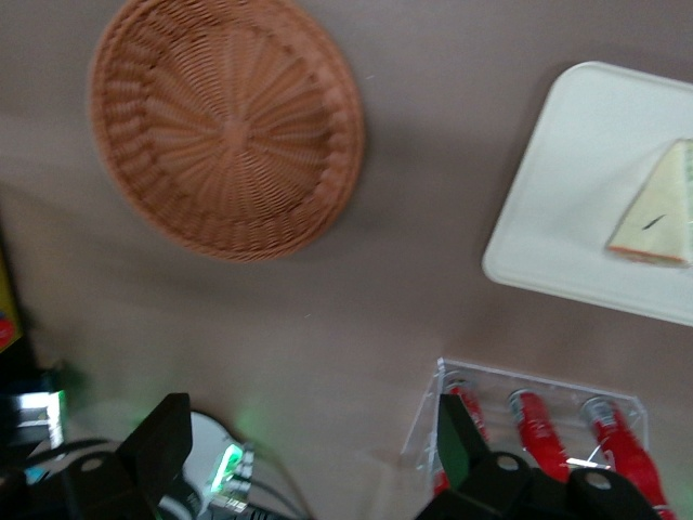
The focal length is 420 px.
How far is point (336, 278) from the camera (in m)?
0.578
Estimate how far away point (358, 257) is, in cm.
55.9
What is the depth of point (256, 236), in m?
0.520
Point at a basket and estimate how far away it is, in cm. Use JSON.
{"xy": [227, 118], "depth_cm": 47.9}
